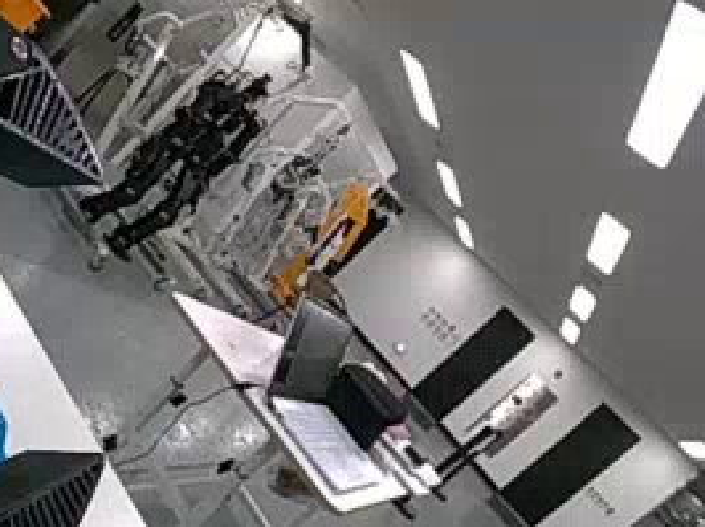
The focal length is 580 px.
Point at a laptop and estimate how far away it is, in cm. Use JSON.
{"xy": [319, 335], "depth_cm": 131.6}
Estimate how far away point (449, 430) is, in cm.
815.4
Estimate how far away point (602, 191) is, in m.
4.27
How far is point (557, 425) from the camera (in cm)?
809.3
